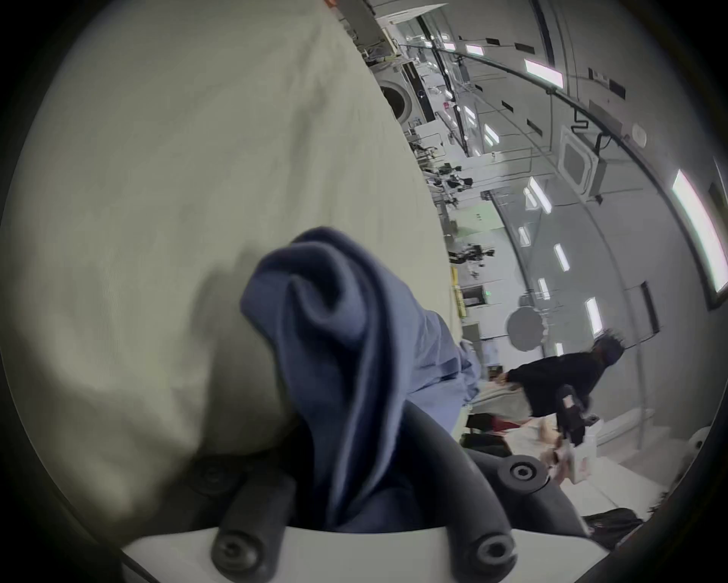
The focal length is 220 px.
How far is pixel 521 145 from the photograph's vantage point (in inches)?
194.78

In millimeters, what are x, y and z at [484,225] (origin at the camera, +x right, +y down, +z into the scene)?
(3167, -1774, 4980)

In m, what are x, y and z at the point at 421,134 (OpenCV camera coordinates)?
(2.017, -5.658, 6.193)

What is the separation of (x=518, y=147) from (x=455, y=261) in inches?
214.73

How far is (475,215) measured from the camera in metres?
5.227

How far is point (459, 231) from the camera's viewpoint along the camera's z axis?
5.220 m

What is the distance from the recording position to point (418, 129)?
240.53 inches

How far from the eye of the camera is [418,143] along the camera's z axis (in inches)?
252.95

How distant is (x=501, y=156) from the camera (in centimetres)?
529.1

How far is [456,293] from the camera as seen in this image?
43.61 inches

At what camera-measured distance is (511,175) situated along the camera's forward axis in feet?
18.639

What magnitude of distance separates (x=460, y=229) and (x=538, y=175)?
448.3 cm

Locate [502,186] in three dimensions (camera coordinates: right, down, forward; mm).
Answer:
(5007, -3823, 6140)

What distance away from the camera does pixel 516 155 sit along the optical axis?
5.066m
